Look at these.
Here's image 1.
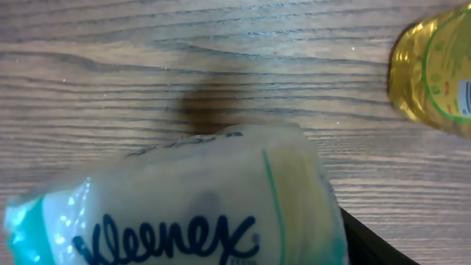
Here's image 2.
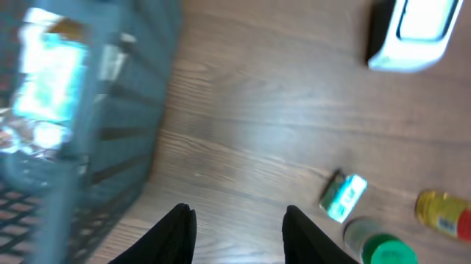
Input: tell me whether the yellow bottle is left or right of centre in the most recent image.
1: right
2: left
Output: 1
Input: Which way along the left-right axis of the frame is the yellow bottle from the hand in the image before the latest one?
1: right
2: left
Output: 1
